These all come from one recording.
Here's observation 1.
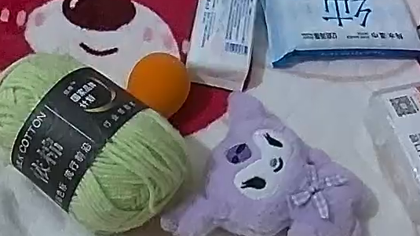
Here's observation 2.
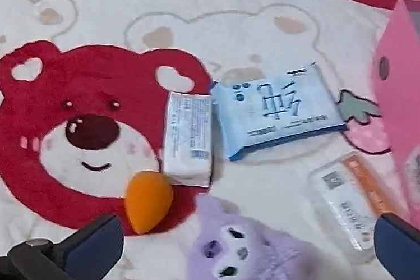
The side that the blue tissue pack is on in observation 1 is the right.
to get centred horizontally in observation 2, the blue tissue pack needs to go left.
